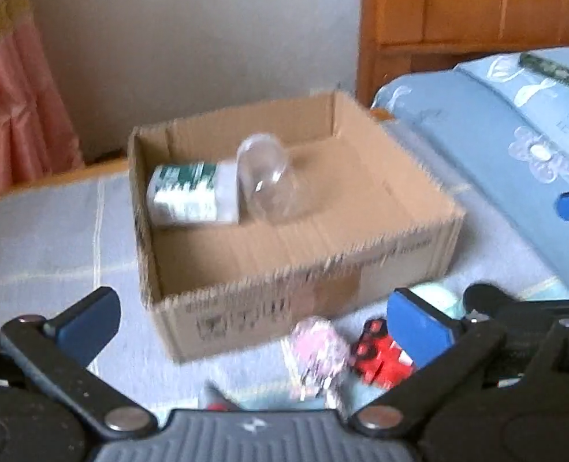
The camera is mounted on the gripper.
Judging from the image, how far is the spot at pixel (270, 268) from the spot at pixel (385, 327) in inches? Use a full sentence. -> The spot at pixel (270, 268) and the spot at pixel (385, 327) sit about 4.4in from each other.
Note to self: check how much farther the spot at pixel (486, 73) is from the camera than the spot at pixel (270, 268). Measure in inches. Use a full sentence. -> Along the optical axis, the spot at pixel (486, 73) is offset behind the spot at pixel (270, 268) by 18.4in.
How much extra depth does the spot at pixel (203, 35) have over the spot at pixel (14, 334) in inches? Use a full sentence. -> The spot at pixel (203, 35) is farther from the camera than the spot at pixel (14, 334) by 32.2in.
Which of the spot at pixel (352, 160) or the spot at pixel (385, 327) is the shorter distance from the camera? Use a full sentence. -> Checking the spot at pixel (352, 160) against the spot at pixel (385, 327), the one with less depth is the spot at pixel (385, 327).
